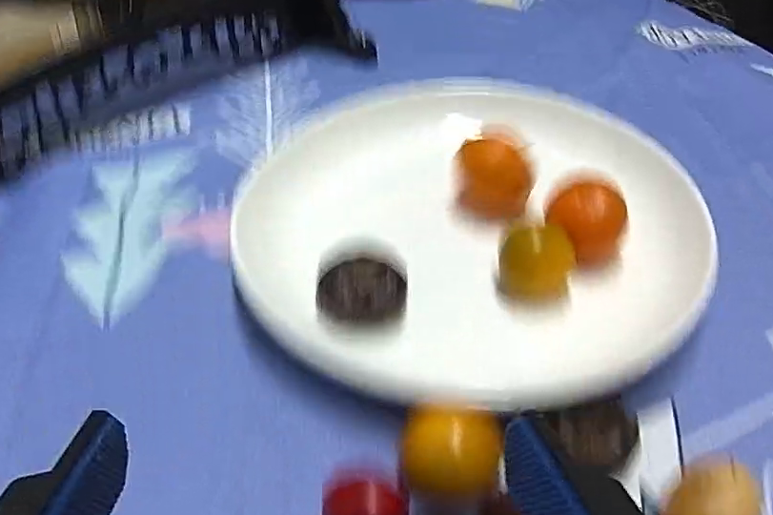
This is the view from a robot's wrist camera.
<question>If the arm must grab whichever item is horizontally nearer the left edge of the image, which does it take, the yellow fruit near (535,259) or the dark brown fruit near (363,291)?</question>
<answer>the dark brown fruit</answer>
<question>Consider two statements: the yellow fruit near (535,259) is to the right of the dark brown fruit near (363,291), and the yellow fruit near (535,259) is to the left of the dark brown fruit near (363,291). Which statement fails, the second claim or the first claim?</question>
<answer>the second claim</answer>
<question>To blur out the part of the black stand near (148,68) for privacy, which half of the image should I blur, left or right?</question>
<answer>left</answer>
